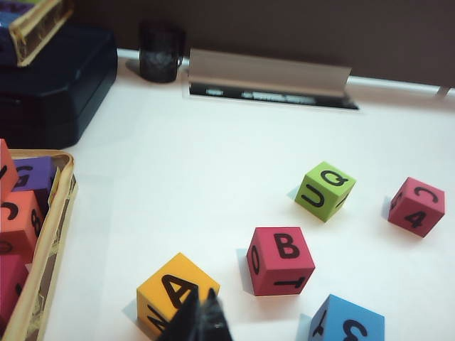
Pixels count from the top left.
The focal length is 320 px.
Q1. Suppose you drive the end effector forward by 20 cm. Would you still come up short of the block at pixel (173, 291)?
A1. no

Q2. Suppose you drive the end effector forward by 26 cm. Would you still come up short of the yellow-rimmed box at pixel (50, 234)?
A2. no

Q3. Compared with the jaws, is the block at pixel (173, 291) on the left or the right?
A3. left

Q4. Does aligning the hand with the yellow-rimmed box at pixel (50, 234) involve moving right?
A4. no

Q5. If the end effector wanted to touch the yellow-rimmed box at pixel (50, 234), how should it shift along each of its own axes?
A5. left 15.7 cm, down 11.3 cm and forward 16.2 cm

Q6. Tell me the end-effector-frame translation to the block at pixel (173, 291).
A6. left 4.1 cm, down 13.8 cm and forward 12.1 cm

